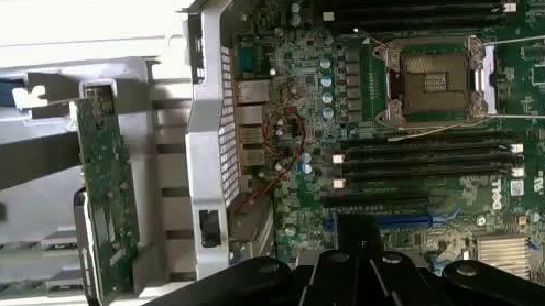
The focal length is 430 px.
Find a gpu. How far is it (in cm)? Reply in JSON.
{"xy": [108, 196], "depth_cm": 32.7}
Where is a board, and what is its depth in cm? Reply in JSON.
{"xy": [432, 174], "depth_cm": 36.6}
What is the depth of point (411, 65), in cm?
36.1
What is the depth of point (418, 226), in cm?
36.9
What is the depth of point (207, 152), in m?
0.216
